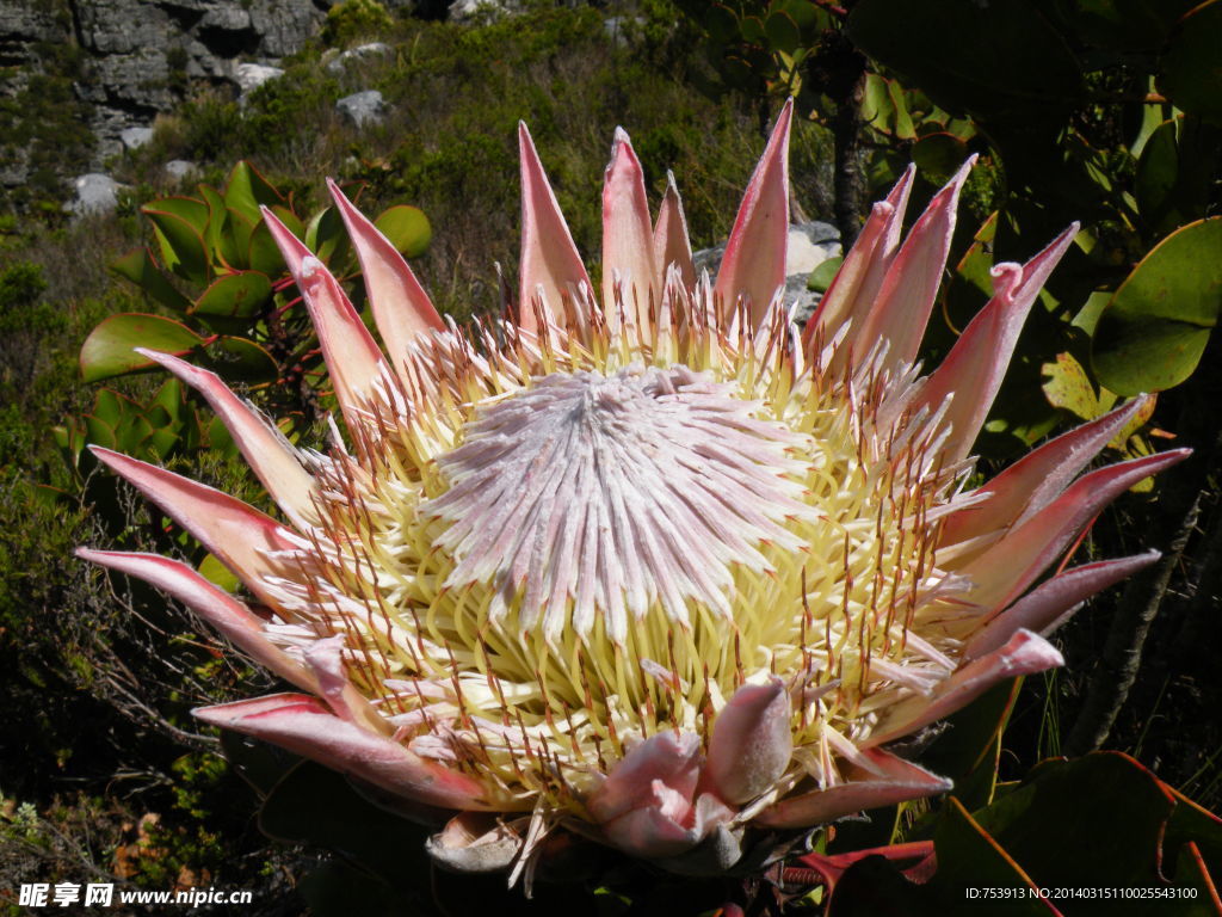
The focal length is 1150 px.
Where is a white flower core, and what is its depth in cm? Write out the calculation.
Location: (615, 497)
Endpoints: (424, 511), (802, 467)
Span in pixels = sqrt((802 - 424)**2 + (511 - 467)**2) = 381 px
Physical span ~ 8.1 cm
Depth = focal length * physical span / span in pixels = 1150 * 8.1 / 381 = 24.4 cm
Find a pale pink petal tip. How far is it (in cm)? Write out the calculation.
Location: (346, 749)
Endpoints: (195, 709), (488, 807)
Span in pixels = sqrt((488 - 195)**2 + (807 - 709)**2) = 309 px
Physical span ~ 5.0 cm
Depth = focal length * physical span / span in pixels = 1150 * 5.0 / 309 = 18.6 cm
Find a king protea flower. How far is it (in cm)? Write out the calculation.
Location: (645, 535)
Endpoints: (80, 552), (1174, 457)
Span in pixels = sqrt((1174 - 80)**2 + (552 - 457)**2) = 1098 px
Physical span ~ 22.6 cm
Depth = focal length * physical span / span in pixels = 1150 * 22.6 / 1098 = 23.7 cm
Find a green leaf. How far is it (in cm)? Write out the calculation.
Location: (1082, 823)
Endpoints: (938, 853), (1166, 820)
Span in pixels = sqrt((1166 - 938)**2 + (853 - 820)**2) = 230 px
Physical span ~ 4.0 cm
Depth = focal length * physical span / span in pixels = 1150 * 4.0 / 230 = 20.0 cm
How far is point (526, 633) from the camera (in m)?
0.235
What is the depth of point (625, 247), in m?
0.289
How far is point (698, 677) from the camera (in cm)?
22.3
